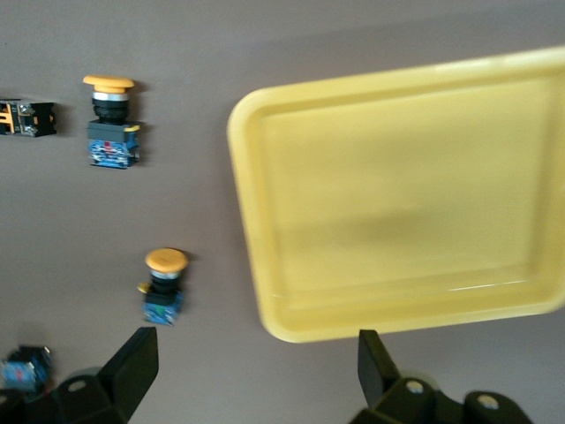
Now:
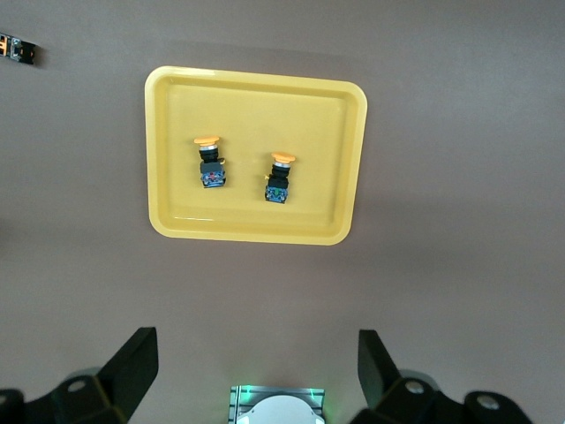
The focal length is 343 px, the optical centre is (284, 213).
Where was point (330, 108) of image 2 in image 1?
[526, 98]
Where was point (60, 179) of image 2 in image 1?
[126, 285]
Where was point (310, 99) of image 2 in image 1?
[491, 91]
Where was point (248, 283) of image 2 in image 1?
hidden
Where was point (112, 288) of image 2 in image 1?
[221, 408]
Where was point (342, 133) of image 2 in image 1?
[548, 135]
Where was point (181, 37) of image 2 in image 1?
[269, 36]
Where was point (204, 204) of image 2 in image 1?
[334, 282]
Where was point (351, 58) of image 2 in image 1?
out of view
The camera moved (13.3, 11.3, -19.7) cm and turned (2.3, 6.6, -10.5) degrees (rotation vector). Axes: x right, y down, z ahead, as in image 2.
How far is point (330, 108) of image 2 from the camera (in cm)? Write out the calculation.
Same point in image 1: (526, 98)
Lens distortion: small
Without the rotation = (526, 98) rotated by (-2.3, -6.6, 10.5) degrees = (483, 159)
Shift in x = 483 - 330 = 153 px
Pixels from centre = 483 - 284 = 199 px
Depth = (focal length * move right - pixels from centre * move ahead) / shift = (343 * 13.3 - 199 * (-19.7)) / 153 = (4561.9 - (-3920.3)) / 153 = 8482.2 / 153 = 55.4 cm
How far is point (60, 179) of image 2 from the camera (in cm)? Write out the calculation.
Same point in image 1: (126, 285)
Lens distortion: small
Without the rotation = (126, 285) rotated by (-2.3, -6.6, 10.5) degrees = (61, 269)
Shift in y = 269 - 179 = 90 px
Pixels from centre = 269 - 213 = 56 px
Depth = (focal length * move down - pixels from centre * move ahead) / shift = (343 * 11.3 - 56 * (-19.7)) / 90 = (3875.9 - (-1103.2)) / 90 = 4979.1 / 90 = 55.3 cm
